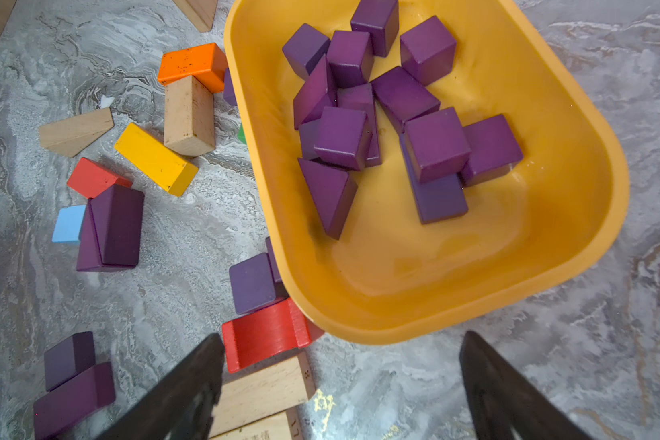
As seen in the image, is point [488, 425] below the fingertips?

Yes.

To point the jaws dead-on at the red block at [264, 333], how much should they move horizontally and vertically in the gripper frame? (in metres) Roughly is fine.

Left by 0.05 meters, down by 0.07 meters.

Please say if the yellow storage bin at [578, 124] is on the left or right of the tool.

Right.

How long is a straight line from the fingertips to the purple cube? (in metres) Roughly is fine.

0.10 meters.

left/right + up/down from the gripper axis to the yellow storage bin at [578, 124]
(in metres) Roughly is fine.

Right by 0.11 meters, up by 0.06 meters.

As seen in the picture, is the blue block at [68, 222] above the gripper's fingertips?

Yes.

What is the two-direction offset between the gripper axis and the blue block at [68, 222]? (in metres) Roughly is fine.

Left by 0.23 meters, down by 0.04 meters.

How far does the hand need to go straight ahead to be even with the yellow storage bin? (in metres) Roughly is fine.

0.06 meters.

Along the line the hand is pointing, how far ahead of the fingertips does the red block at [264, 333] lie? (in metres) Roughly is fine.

0.06 meters.

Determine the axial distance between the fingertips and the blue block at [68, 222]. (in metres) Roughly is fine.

0.13 meters.

